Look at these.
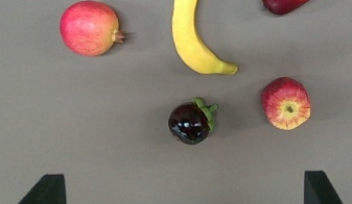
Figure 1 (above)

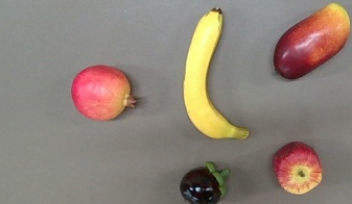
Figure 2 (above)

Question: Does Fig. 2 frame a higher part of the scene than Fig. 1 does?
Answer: yes

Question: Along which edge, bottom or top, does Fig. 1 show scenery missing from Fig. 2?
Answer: bottom

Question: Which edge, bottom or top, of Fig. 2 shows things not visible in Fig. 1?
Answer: top

